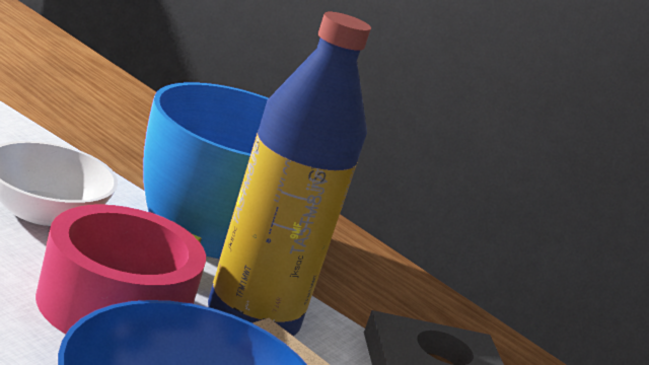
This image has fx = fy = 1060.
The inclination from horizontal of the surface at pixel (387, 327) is 0 deg.
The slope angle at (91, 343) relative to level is 62 deg.
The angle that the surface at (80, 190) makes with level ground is 48 deg.
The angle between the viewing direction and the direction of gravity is 68 deg.
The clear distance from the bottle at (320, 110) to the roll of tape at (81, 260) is 0.018 meters.
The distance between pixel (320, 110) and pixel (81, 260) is 0.168 meters.
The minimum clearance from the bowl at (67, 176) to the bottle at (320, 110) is 0.094 meters.
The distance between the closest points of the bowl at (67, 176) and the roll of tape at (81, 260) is 0.028 meters.
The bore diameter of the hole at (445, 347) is 0.041 meters.
